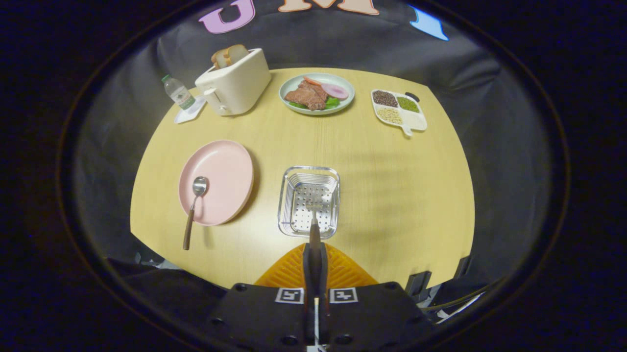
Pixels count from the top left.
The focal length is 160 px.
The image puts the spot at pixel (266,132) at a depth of 363 millimetres.
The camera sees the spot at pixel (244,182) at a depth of 314 millimetres.
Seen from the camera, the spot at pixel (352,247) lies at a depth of 278 millimetres.
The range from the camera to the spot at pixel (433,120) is 375 millimetres.
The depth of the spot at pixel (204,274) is 242 millimetres.
